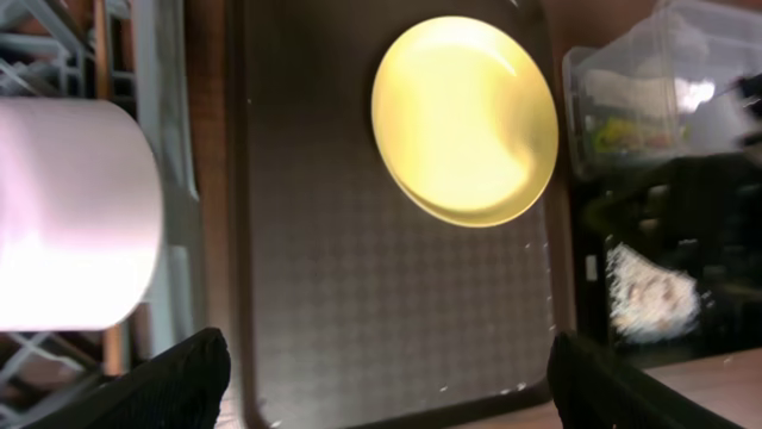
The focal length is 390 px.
Along the approach vector, what's the offset from the TCP to the plate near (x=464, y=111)?

29 centimeters

Where does the plate sit, left or right, with respect to the gripper?

Right

